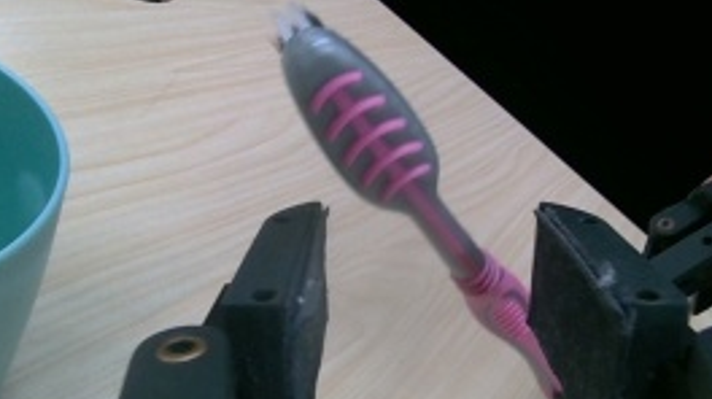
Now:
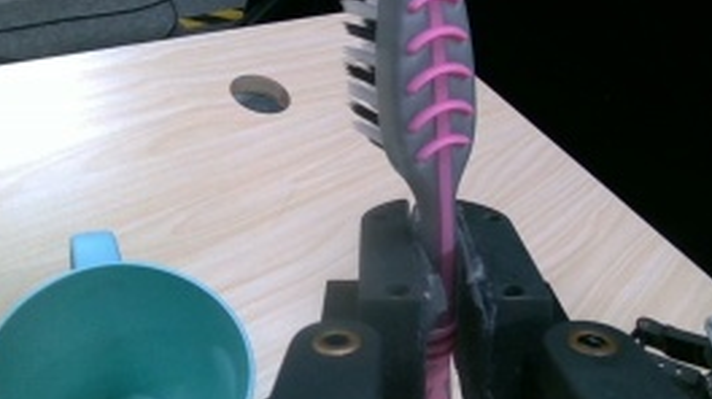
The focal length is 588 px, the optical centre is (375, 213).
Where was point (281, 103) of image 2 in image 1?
out of view
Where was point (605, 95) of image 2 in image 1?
[517, 64]
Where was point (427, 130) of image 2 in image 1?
moved
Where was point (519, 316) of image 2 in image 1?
on the gripper
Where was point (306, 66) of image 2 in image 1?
out of view
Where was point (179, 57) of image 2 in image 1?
out of view
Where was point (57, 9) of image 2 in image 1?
out of view
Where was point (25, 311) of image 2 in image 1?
out of view
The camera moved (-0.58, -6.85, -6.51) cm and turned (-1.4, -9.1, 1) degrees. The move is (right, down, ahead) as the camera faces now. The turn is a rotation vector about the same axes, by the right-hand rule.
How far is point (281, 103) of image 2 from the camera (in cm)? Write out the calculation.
Match in image 1: out of view, so can't triangulate
Depth by eye: about 48.3 cm
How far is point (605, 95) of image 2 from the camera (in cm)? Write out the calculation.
Match in image 1: (517, 64)
Lens distortion: small
With the camera's turn undone = (517, 64) rotated by (1.4, 9.1, -1) degrees = (619, 37)
Disparity in y = 37 - 95 = -58 px
Pixels from centre = 37 - 213 = -176 px
Depth = (focal length * move down - pixels from centre * move ahead) / disparity = (588 * (-6.85) - (-176) * (-6.51)) / (-58) = (-4027.8 - 1145.76) / (-58) = -5173.56 / (-58) = 89.2 cm
